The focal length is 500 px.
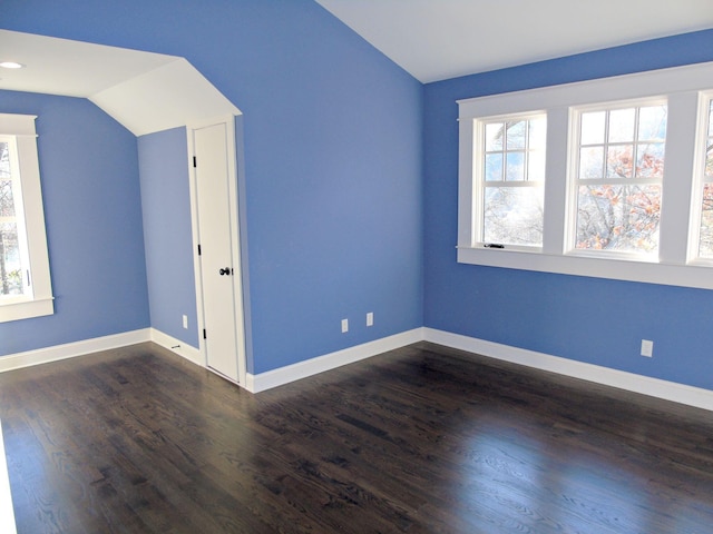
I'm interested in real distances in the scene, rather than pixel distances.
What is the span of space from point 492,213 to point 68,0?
3498 mm

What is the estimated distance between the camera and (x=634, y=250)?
375 cm

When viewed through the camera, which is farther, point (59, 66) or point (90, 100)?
point (90, 100)

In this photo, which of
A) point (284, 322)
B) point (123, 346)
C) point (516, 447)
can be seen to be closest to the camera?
point (516, 447)

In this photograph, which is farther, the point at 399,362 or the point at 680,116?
the point at 399,362

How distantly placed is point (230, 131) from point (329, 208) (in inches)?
39.6

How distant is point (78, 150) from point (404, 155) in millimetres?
3047

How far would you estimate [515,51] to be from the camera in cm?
394

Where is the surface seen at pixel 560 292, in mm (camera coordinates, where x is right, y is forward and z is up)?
(1670, 4086, -205)

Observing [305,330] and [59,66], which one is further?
[305,330]

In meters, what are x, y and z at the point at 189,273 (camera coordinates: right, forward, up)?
(-1.50, 4.50, -0.06)

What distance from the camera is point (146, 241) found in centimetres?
514

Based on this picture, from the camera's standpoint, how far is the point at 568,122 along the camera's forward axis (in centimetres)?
387

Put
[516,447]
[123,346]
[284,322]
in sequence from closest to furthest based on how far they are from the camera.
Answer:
[516,447] < [284,322] < [123,346]

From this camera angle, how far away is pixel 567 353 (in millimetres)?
4082

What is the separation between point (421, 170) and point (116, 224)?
307 centimetres

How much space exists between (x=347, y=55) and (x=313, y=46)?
366 mm

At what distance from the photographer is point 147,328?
17.2ft

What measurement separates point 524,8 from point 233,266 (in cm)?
277

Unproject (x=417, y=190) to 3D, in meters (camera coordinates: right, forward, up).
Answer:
(0.60, 4.93, 0.75)

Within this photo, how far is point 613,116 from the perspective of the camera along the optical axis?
374 cm

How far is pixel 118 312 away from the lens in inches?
198

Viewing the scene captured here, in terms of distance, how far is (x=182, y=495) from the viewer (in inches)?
100.0
